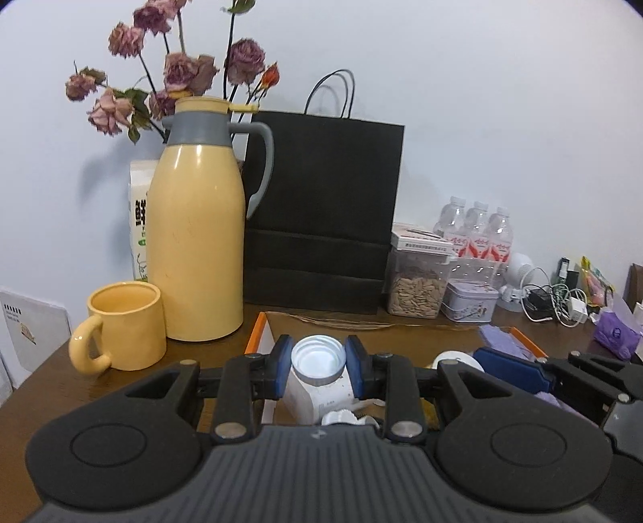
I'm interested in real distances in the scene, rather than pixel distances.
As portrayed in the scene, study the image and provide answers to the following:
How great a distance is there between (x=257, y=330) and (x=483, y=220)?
1.756ft

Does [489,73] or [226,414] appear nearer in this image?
[226,414]

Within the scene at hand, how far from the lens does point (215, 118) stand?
32.2 cm

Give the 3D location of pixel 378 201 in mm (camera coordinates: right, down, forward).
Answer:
(95, -108, 469)

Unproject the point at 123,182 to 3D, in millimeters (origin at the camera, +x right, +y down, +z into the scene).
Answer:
(-435, -191, 545)

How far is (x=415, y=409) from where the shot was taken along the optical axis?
0.223 ft

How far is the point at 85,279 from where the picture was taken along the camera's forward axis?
1.981ft

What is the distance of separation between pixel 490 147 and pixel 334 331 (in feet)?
1.793

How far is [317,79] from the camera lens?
1.659 feet

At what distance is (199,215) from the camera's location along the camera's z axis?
0.328 meters

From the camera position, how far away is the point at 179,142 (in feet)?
1.036

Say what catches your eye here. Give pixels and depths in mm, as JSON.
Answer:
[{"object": "white bottle cap", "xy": [318, 360], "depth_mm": 132}]

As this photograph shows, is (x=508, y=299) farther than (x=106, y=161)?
Yes

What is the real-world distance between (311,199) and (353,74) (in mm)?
288

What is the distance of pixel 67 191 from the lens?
53.6 centimetres

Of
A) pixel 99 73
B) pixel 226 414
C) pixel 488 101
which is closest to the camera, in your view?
pixel 226 414

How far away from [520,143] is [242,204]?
63.7 centimetres

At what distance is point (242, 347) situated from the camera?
1.224ft
